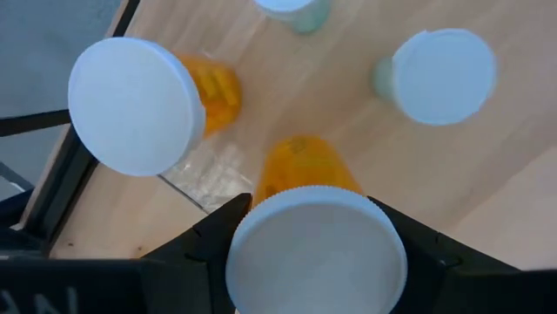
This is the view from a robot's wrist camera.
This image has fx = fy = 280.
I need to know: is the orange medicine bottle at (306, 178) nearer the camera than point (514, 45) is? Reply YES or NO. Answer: YES
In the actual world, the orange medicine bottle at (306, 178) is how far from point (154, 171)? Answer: They're about 51 millimeters apart.
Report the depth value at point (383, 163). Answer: The depth is 149 millimeters.
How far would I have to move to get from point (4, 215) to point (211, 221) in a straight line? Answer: Just about 282 millimeters.
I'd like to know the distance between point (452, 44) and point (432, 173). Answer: ~89 millimeters
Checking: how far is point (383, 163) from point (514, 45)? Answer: Just about 77 millimeters.
